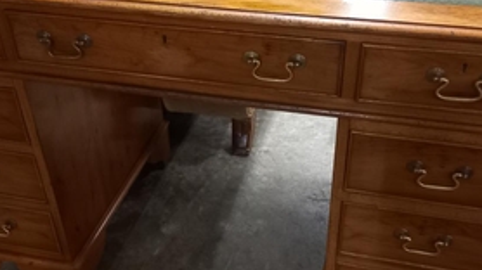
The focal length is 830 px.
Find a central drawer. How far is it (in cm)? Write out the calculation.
Pixel: (181, 54)
Opposite edges: (14, 37), (340, 68)
Span in the image = sqrt((340 - 14)^2 + (68 - 37)^2) = 327 px
Physical span ≈ 51.1 cm
Depth = focal length * physical span / span in the image = 830 * 51.1 / 327 = 129.7 cm
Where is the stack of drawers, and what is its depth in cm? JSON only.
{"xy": [441, 198], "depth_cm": 132.4}
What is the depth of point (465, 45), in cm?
115.1
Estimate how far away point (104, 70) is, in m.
1.350
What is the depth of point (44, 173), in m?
1.559
